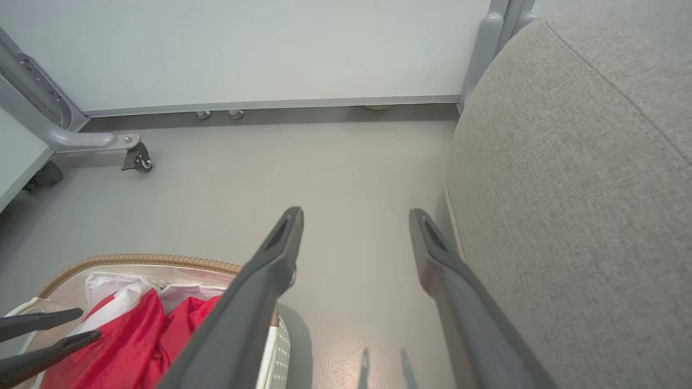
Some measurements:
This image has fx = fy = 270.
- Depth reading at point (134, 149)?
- 57.3 cm
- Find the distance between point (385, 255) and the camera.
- 44.1 cm
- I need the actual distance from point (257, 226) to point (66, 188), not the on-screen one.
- 51.8 cm
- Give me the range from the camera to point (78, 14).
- 46.6 cm
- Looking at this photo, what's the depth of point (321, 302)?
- 40.3 cm
